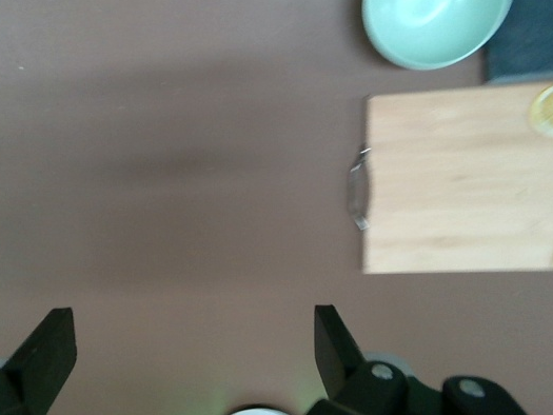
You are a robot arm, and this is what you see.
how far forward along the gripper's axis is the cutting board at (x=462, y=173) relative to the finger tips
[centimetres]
About 31.7 centimetres, forward only.

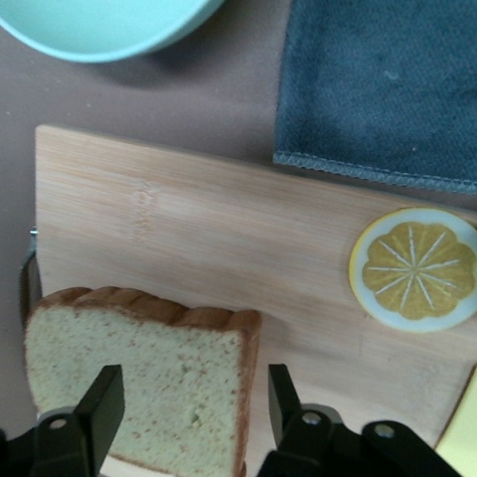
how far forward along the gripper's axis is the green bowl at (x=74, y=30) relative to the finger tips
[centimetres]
About 1.6 centimetres, forward only.

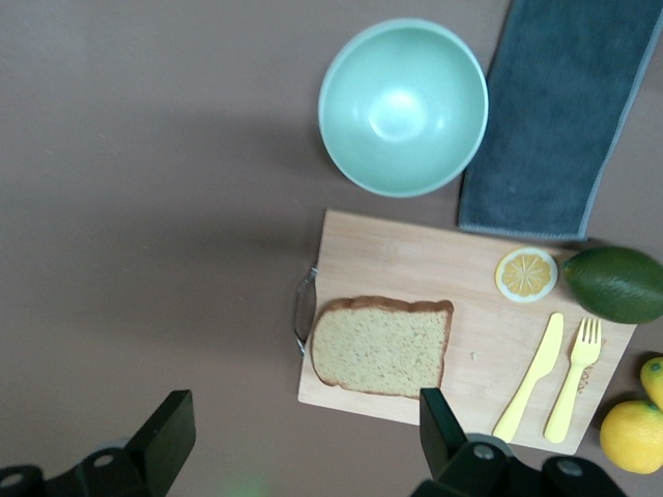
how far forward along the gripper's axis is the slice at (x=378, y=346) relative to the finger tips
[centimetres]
About 24.9 centimetres, forward only.

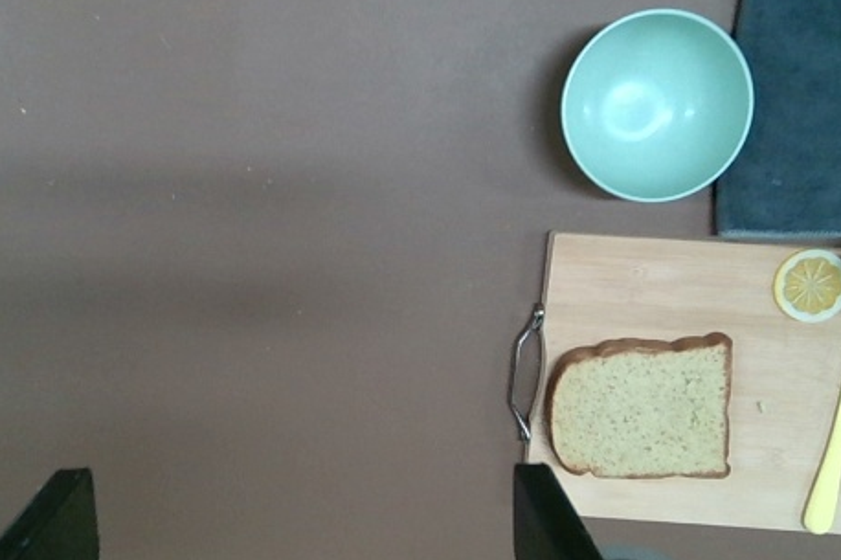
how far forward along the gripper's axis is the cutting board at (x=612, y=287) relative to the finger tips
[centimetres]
About 38.7 centimetres, forward only.

